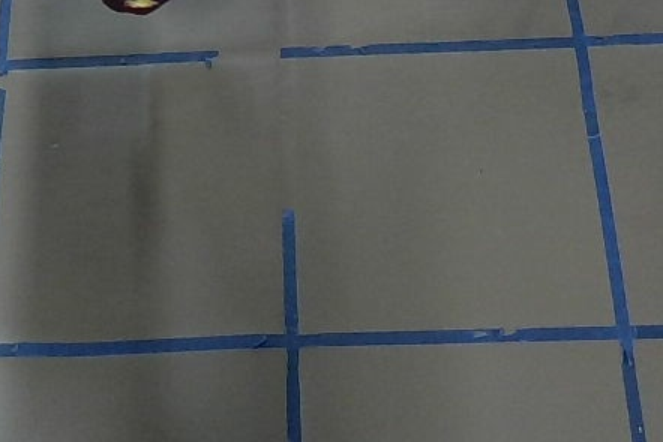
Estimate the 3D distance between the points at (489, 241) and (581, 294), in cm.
7.7
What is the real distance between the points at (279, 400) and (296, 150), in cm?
19.5
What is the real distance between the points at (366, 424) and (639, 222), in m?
0.261
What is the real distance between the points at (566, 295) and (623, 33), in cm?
22.9
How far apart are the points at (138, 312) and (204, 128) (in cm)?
15.8
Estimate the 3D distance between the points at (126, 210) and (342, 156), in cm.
17.8
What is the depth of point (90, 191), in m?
0.841
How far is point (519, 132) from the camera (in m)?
0.844
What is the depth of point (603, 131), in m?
0.840
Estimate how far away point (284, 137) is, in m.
0.855
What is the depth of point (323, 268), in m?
0.804
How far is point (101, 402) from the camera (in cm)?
77.5
